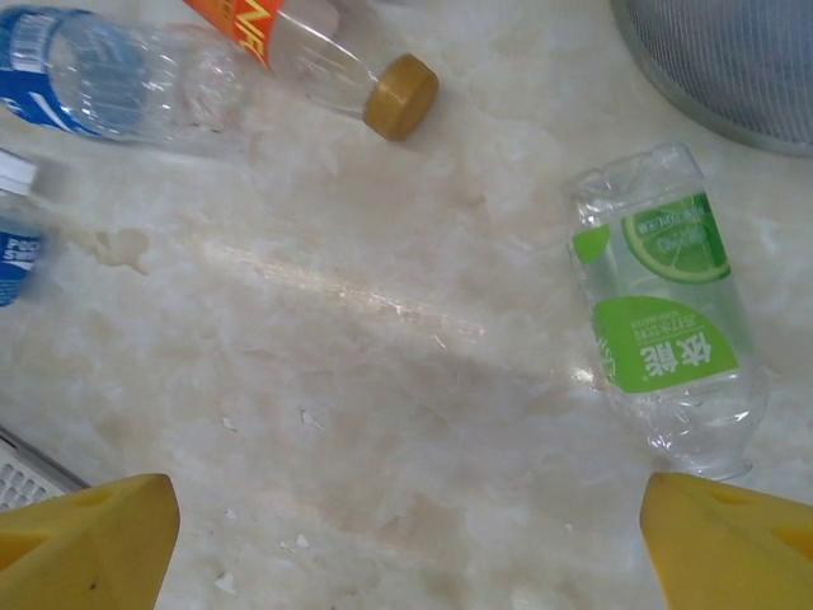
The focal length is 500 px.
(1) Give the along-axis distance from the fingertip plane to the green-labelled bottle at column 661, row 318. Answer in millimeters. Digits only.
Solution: 110
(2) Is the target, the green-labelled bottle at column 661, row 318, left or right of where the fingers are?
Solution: right
